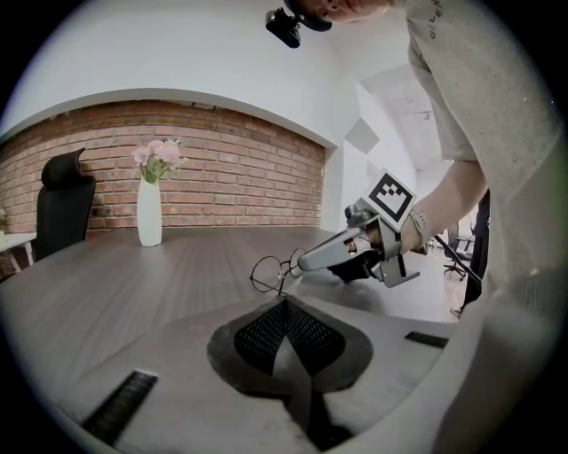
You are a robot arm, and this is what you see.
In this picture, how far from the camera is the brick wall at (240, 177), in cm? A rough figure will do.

Depth: 74 centimetres.

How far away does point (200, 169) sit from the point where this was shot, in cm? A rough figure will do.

61 centimetres from the camera.

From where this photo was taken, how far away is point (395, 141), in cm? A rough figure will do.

I'd estimate 162 centimetres.

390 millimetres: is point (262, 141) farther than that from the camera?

yes

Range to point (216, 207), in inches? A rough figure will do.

Somewhere near 27 inches.

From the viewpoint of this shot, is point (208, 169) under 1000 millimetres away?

yes

